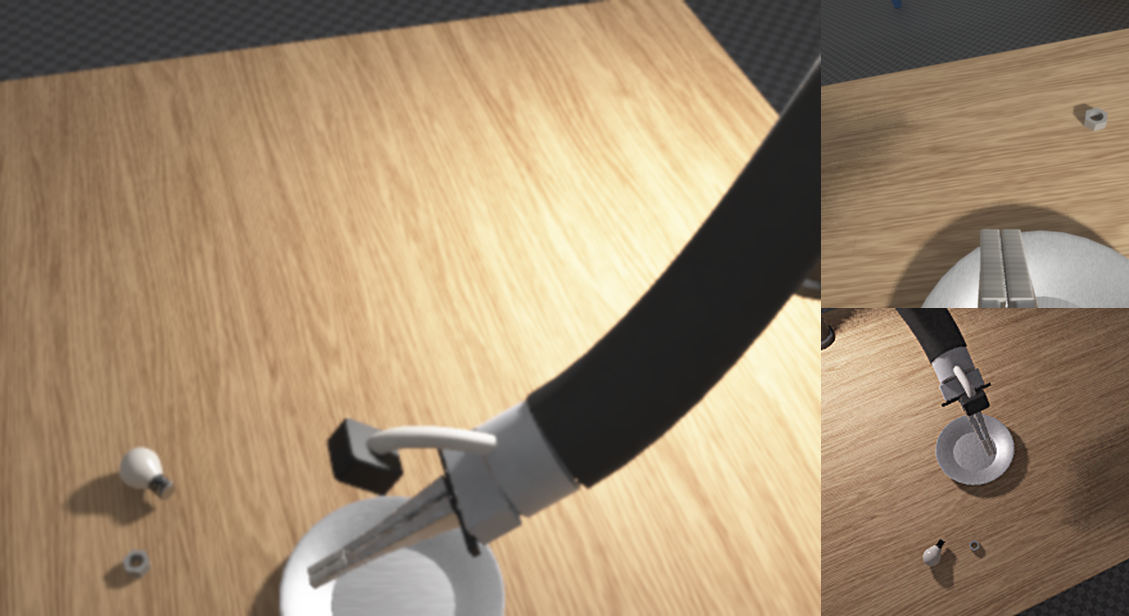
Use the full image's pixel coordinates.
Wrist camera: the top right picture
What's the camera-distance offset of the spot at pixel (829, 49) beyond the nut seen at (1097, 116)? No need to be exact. 142 centimeters.
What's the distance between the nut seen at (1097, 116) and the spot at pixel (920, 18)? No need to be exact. 174 centimeters.
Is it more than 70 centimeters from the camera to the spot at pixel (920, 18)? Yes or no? Yes.
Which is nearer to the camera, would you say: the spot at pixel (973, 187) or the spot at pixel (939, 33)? The spot at pixel (973, 187).
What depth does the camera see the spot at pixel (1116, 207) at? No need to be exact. 21 centimeters.
